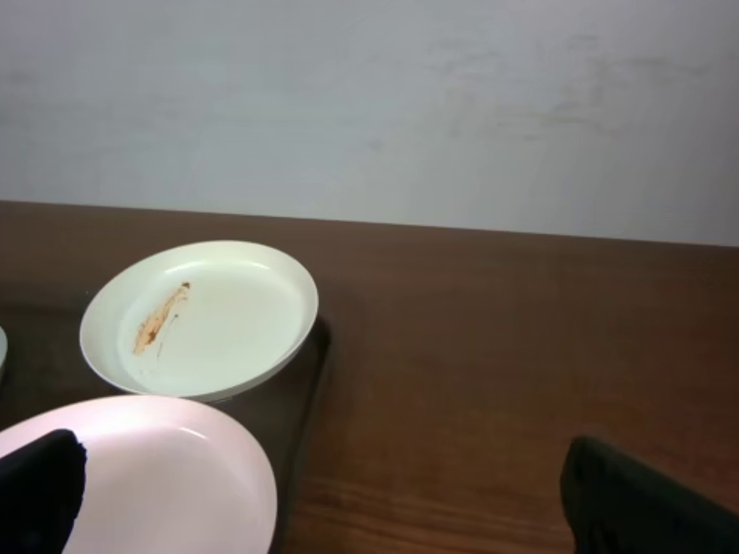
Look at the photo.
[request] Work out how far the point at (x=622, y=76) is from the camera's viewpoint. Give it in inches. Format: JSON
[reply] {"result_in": 20.8}
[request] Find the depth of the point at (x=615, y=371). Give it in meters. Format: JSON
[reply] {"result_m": 0.394}
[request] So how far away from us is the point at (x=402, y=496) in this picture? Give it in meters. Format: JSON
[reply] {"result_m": 0.287}
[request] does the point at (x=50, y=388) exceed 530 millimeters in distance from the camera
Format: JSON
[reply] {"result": false}
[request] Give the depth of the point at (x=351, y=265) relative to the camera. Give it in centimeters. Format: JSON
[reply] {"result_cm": 53.2}
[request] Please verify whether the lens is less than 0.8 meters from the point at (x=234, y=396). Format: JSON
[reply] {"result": true}
